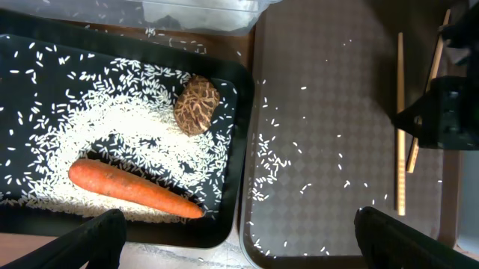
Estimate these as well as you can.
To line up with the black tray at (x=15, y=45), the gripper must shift left.
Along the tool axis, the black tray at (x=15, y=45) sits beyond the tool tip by 18.5 cm.
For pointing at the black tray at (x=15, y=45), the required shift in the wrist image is up.
